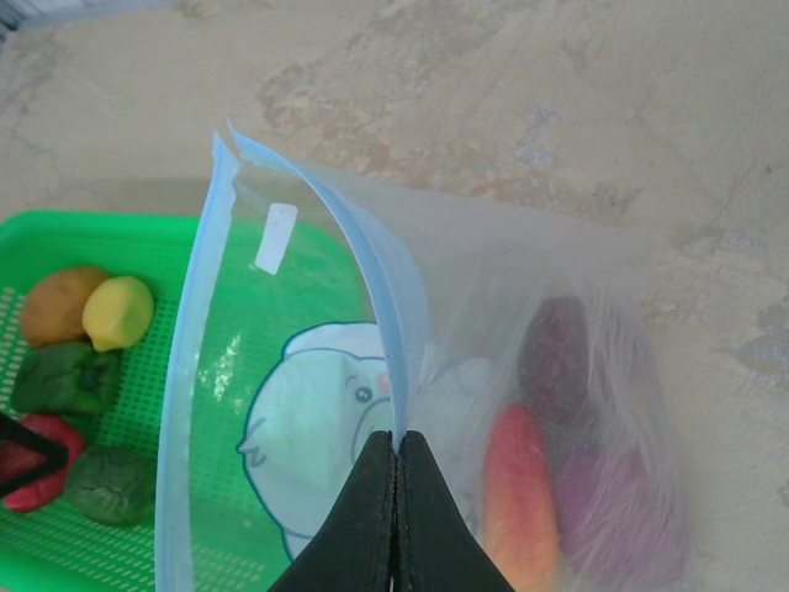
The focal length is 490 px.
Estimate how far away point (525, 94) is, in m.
0.41
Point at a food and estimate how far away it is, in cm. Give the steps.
Location: (51, 320)
Edge pixels: (43, 345), (76, 267)
Size in the image = √((76 - 43)² + (345 - 267)²) = 85 px
Real size ≈ 7.4 cm
Distance = focal length × real size / size in the image = 490 × 7.4 / 85 = 42.7 cm
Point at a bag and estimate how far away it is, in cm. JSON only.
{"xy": [546, 468], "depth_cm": 31.4}
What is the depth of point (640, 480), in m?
0.30
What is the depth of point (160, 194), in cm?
50.7
